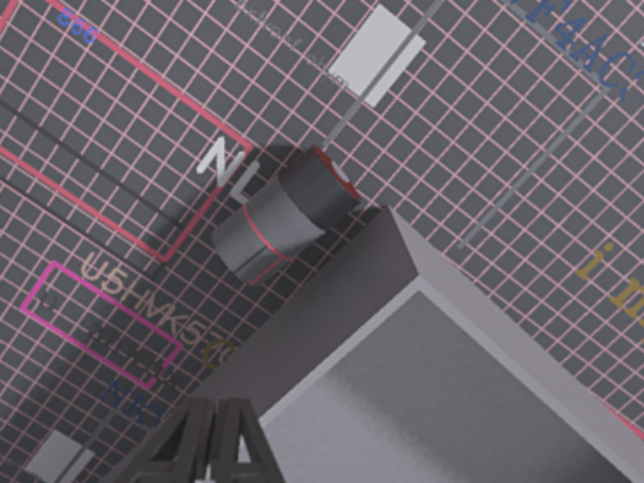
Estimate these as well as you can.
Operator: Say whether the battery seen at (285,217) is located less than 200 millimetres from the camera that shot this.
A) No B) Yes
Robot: A
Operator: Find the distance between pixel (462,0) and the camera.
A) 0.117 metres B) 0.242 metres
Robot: B
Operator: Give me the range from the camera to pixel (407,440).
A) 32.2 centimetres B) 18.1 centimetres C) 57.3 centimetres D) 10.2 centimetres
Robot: A
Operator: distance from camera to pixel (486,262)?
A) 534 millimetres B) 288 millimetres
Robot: B
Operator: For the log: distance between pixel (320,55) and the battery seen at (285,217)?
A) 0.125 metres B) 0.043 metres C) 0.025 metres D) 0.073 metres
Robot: D
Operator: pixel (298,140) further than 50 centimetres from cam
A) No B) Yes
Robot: A
